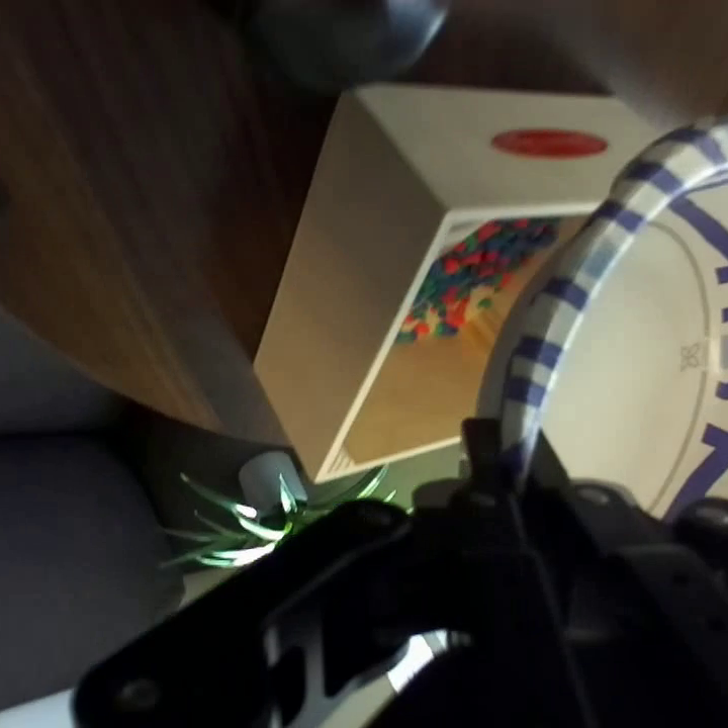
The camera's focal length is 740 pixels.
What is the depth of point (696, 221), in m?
0.19
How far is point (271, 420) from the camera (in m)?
0.36
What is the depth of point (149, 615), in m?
1.03
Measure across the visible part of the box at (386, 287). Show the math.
True size ≈ 15.2 cm
Edges: (288, 437), (514, 93)
Size in pixels = sqrt((514 - 288)^2 + (437 - 93)^2) = 412 px
